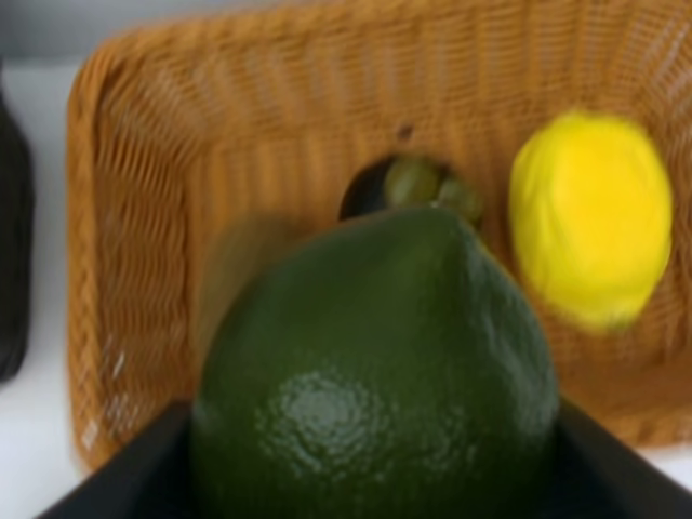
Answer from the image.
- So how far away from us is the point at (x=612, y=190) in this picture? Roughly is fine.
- Roughly 26 centimeters
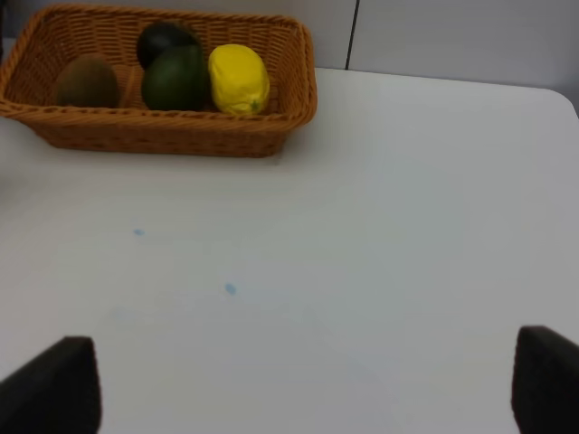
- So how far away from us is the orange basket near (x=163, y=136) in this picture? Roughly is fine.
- Roughly 52 centimeters
